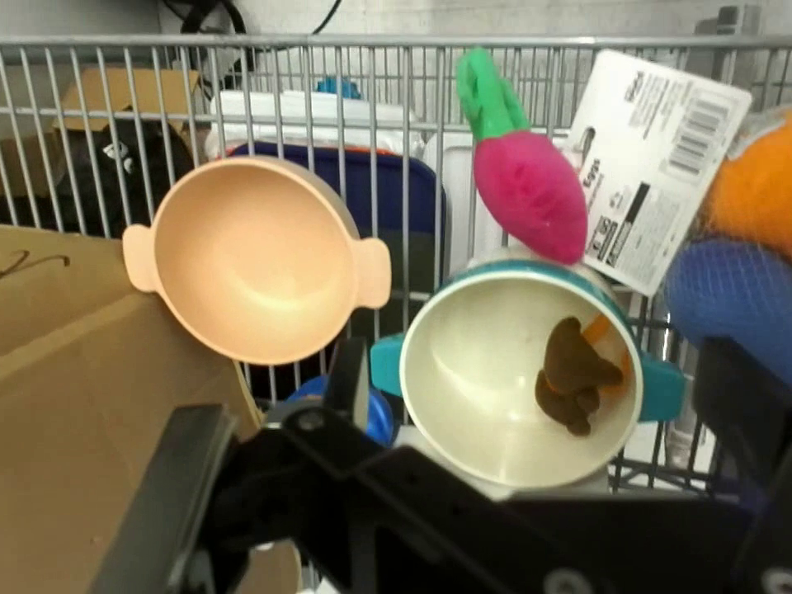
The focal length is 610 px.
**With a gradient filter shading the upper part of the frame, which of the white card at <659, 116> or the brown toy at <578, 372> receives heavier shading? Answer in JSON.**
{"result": "the white card"}

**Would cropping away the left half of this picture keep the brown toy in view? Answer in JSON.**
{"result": "yes"}

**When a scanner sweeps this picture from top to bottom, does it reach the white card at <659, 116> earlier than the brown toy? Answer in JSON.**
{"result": "yes"}

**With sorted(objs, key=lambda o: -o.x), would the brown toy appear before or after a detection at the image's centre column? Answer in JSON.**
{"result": "before"}

